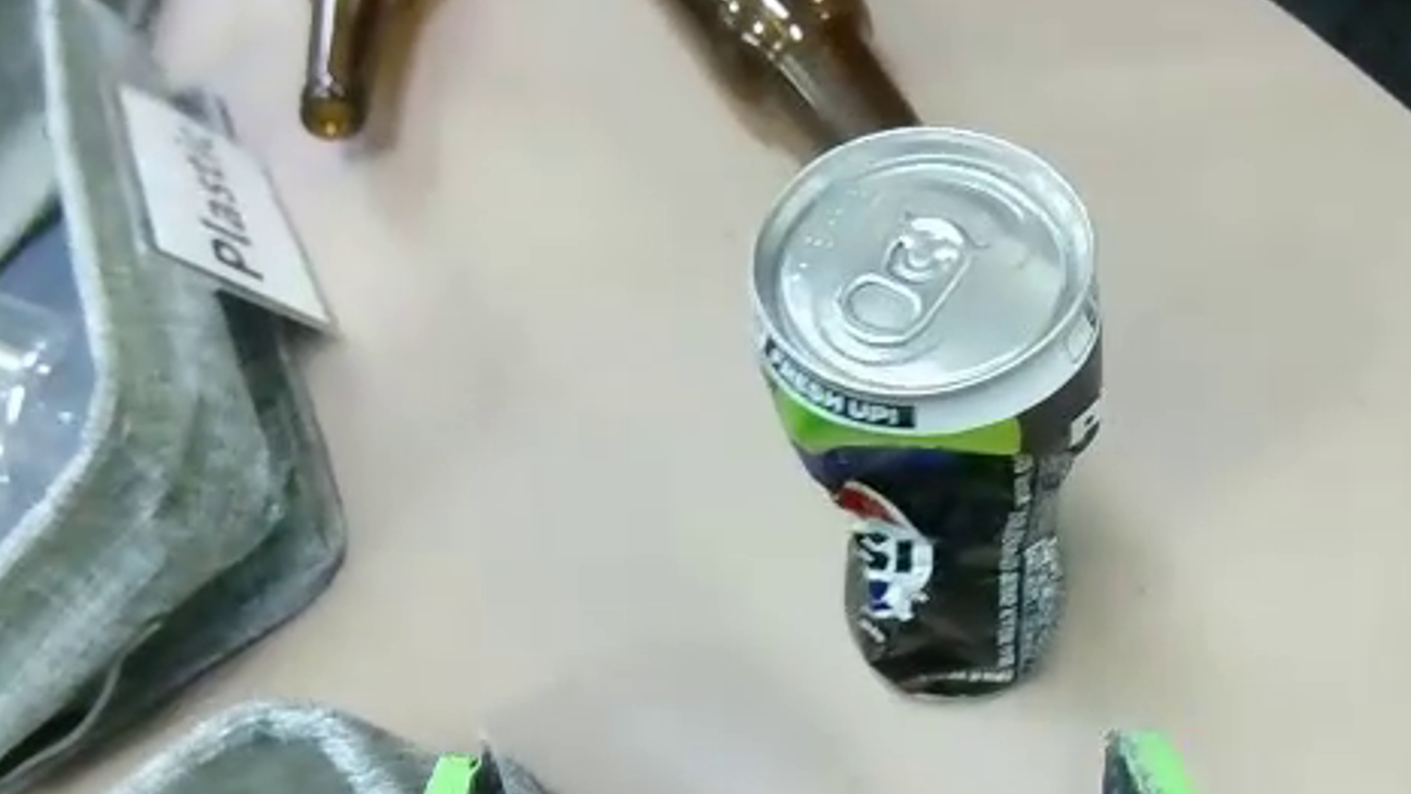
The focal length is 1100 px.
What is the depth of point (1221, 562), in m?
0.265
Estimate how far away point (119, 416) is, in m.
0.237
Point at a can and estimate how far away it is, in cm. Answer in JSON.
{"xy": [931, 416], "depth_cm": 15.9}
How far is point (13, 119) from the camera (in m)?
0.399
